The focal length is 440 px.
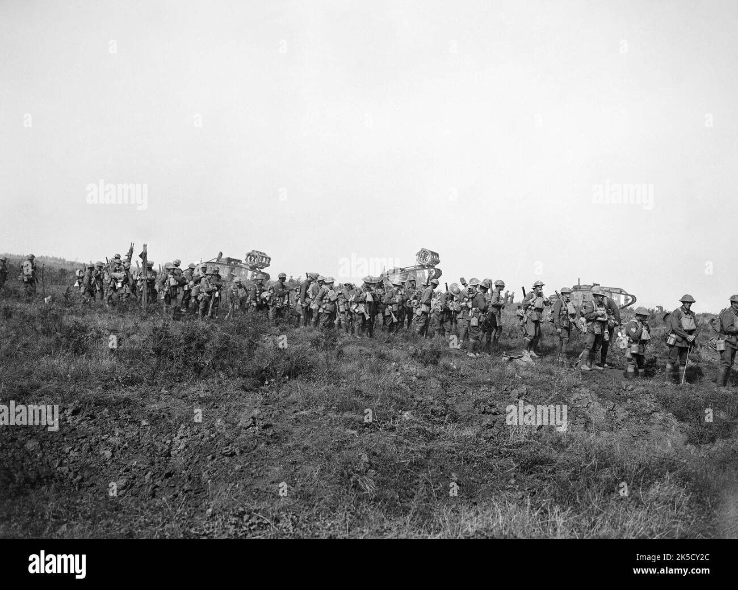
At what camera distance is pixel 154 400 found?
8.50m

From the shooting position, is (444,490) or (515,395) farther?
(515,395)

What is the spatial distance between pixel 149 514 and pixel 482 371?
28.8 ft

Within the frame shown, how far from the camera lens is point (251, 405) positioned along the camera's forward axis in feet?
27.8

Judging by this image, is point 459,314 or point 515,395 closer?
point 515,395

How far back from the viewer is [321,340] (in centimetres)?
1346

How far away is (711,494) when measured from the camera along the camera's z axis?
608 cm

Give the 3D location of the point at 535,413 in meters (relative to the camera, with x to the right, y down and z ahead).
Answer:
(3.48, 2.47, 9.19)

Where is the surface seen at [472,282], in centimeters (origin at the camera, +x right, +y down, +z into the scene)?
(368, -44, 1570)

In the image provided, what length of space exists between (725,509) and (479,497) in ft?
10.3

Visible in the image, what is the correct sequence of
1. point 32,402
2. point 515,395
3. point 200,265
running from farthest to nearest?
point 200,265, point 515,395, point 32,402

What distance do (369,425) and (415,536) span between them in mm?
3023

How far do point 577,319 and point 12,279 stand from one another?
96.1 ft

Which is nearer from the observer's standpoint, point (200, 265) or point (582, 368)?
point (582, 368)

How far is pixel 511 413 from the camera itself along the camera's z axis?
29.5 feet

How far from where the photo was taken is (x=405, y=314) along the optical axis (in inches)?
785

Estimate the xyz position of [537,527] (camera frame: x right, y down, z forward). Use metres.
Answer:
(1.95, 2.69, 5.09)

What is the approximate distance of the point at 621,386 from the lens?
11164 millimetres

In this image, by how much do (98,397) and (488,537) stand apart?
7145 millimetres

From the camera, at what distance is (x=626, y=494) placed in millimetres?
5906

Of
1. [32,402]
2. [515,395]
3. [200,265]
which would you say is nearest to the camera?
[32,402]

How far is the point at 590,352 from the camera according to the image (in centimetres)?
1288

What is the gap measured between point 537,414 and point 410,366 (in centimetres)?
370
